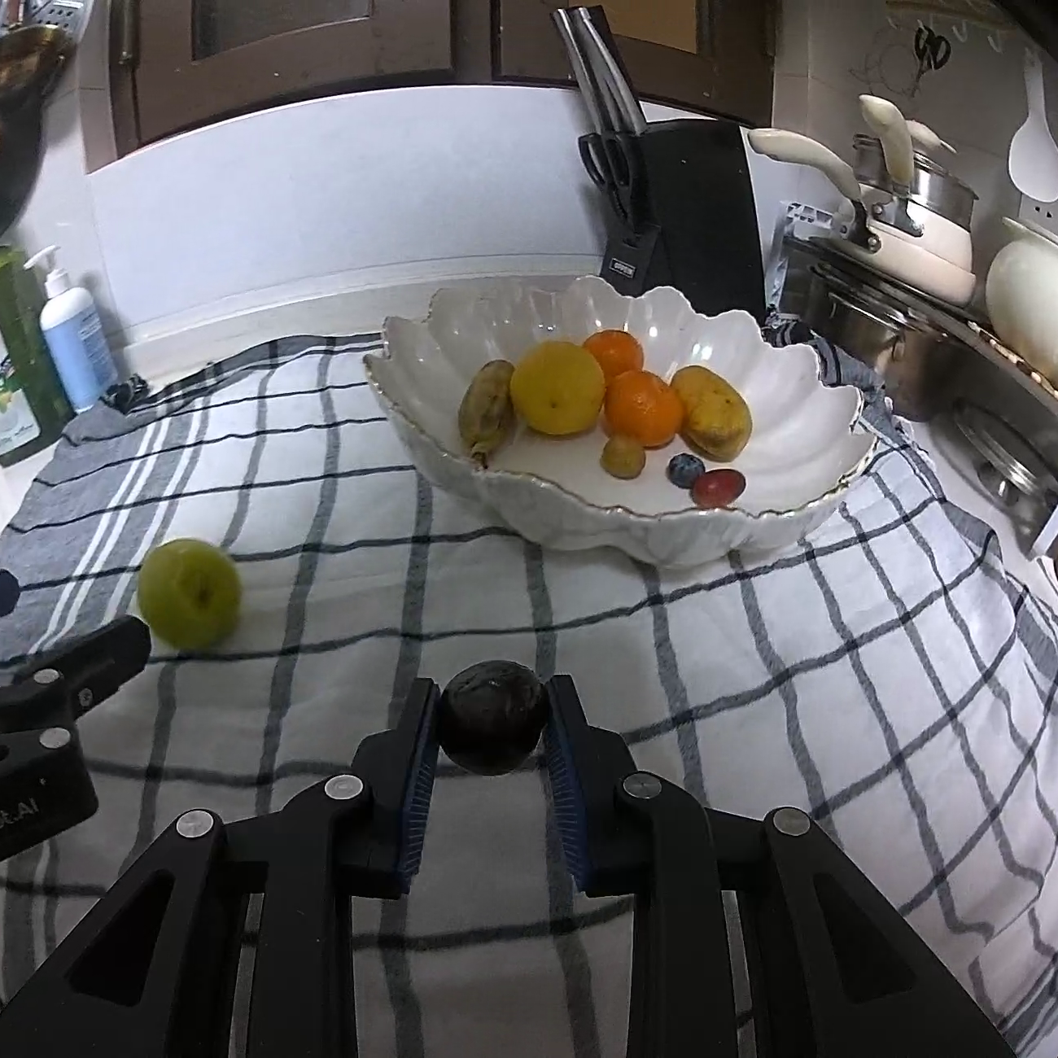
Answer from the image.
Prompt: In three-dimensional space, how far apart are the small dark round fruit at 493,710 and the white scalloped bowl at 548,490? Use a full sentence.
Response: Between the small dark round fruit at 493,710 and the white scalloped bowl at 548,490, the distance is 8.2 cm.

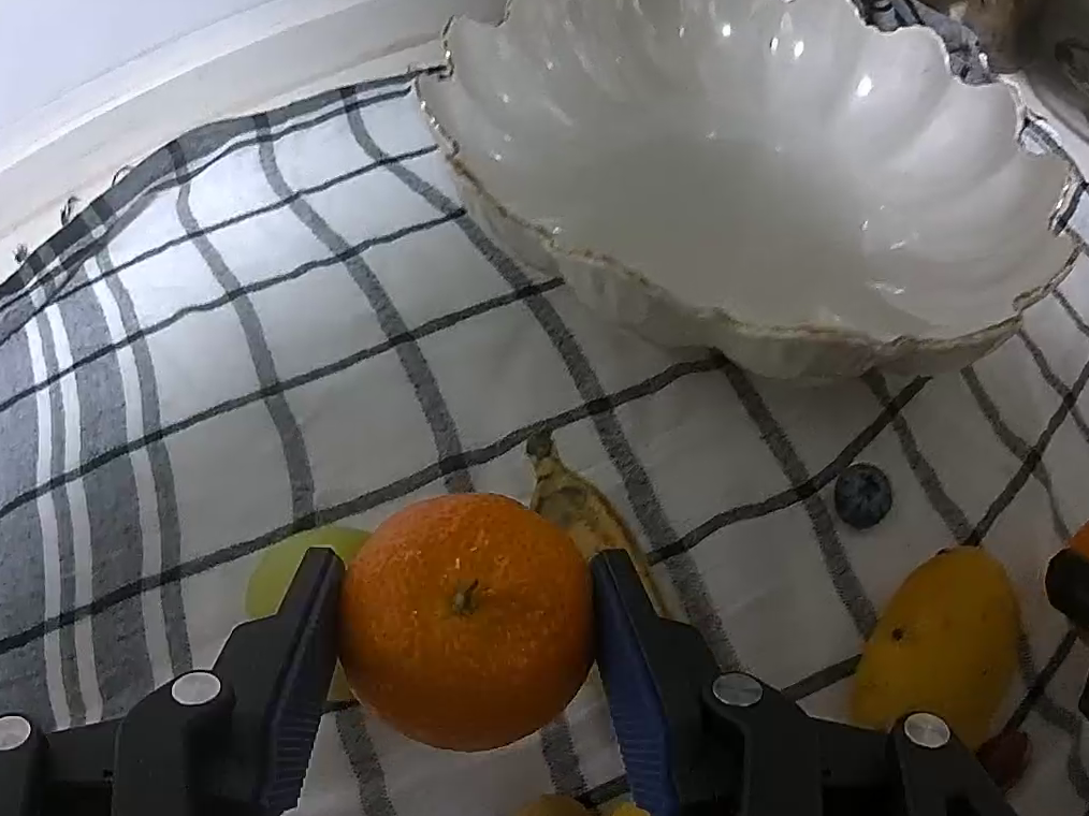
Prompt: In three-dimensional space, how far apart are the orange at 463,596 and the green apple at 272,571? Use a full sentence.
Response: Between the orange at 463,596 and the green apple at 272,571, the distance is 8.7 cm.

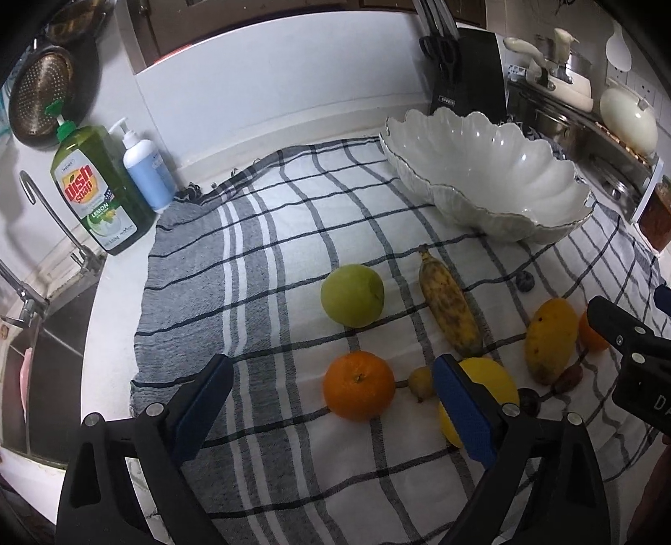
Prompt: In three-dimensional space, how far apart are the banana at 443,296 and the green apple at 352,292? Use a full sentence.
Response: Between the banana at 443,296 and the green apple at 352,292, the distance is 7.2 cm.

